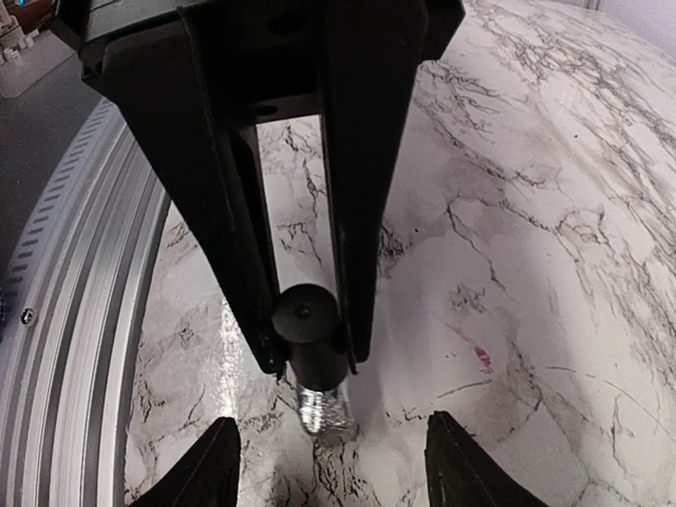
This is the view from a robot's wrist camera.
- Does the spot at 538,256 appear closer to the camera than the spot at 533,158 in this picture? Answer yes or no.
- Yes
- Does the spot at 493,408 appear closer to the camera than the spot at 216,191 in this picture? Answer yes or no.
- No
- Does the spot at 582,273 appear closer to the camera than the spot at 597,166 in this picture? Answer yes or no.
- Yes
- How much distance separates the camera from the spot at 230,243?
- ~7.1 centimetres
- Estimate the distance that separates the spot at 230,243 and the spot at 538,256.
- ~14.9 centimetres
